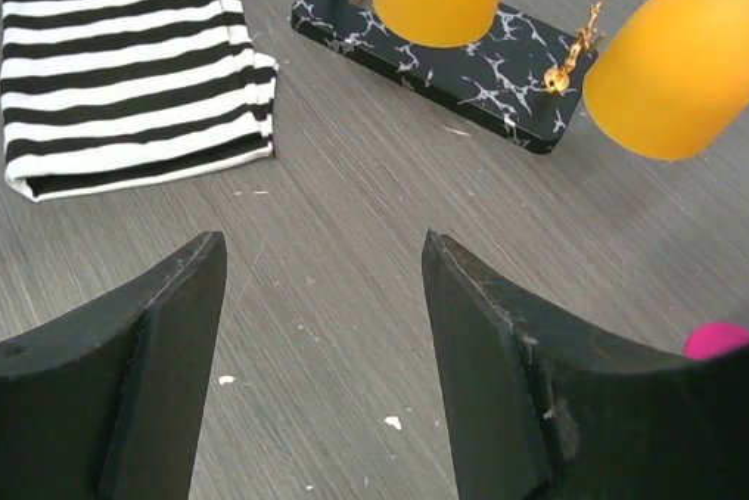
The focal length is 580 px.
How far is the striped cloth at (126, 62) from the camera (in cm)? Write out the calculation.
Actual size ≈ 20.0 cm
Edge pixels: (1, 74), (252, 50)
Apparent size = √((252 − 1)² + (74 − 50)²) = 252 px
Distance from the camera = focal length × actual size / apparent size = 580 × 20.0 / 252 = 46.0 cm
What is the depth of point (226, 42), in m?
0.50
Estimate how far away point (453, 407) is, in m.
0.12
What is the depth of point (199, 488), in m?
0.32
